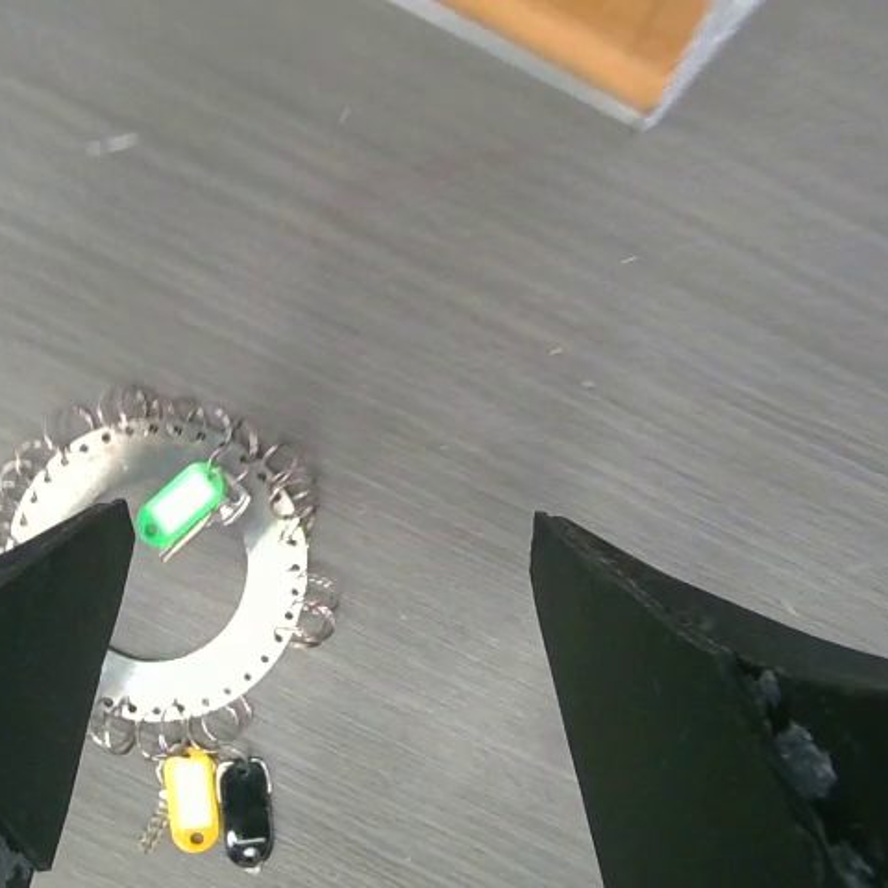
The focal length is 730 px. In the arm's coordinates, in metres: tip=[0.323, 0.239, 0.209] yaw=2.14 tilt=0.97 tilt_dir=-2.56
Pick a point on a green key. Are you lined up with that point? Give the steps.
Green key: pixel (185, 500)
Where the gripper would land, going straight down: (338, 521)
Error right in the picture: about -0.069 m
Error up in the picture: about 0.009 m
Picture right, in the arm's axes = (cos(yaw), sin(yaw)) = (cos(2.14), sin(2.14)) = (-0.539, 0.842)
Picture up, in the arm's axes = (-sin(yaw), cos(yaw)) = (-0.842, -0.539)
Move = error right * picture right + error up * picture up = -0.069 * (-0.539, 0.842) + 0.009 * (-0.842, -0.539) = (0.030, -0.063) m
Goal = tip + move = (0.323, 0.239) + (0.030, -0.063) = (0.353, 0.176) m
Distance to move = sqrt(0.030^2 + (-0.063)^2) = 0.070 m
Lined up (within 0.02 m)? 0.070 >= 0.02, so no
